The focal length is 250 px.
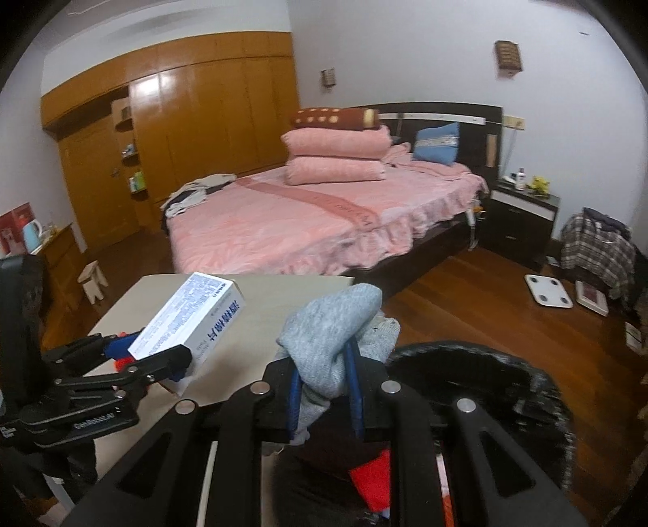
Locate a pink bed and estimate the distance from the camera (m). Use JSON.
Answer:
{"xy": [308, 219], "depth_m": 0.938}

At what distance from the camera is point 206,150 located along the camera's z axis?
2.65 m

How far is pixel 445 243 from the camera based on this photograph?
1321mm

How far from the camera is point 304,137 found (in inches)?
49.85

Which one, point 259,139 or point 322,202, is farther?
point 259,139

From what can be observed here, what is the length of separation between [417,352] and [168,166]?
3317 mm

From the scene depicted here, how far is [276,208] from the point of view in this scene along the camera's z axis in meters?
1.10

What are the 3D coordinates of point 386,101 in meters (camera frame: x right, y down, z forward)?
(0.625, -1.760, 1.996)

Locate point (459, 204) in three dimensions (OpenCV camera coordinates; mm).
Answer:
(818, -435, 1300)

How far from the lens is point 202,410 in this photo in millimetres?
67

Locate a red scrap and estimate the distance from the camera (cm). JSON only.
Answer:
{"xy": [373, 478], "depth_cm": 23.1}

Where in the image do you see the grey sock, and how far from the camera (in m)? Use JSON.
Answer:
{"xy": [332, 333], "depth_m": 0.102}

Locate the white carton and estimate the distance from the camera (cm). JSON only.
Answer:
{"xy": [190, 316], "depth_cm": 17.0}

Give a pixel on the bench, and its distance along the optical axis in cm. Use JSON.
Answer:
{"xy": [259, 308], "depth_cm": 44.0}

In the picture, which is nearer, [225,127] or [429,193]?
[429,193]

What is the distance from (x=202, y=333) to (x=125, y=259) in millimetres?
2975

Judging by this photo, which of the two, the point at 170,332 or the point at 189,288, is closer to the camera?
the point at 170,332

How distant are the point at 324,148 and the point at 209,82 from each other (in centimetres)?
245.8

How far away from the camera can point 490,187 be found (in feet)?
4.47

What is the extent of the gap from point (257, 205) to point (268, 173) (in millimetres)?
1066

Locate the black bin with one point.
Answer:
(527, 389)

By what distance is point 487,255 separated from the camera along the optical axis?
1.43 meters

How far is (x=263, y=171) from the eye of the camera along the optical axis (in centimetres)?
327.9
